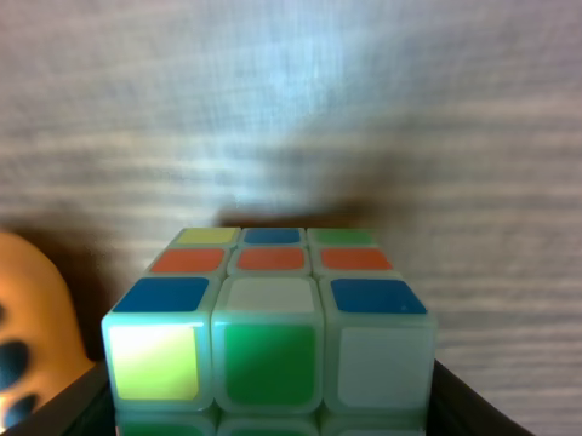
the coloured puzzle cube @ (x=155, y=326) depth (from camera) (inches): 2.5
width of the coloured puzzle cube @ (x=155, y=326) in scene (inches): 0.7
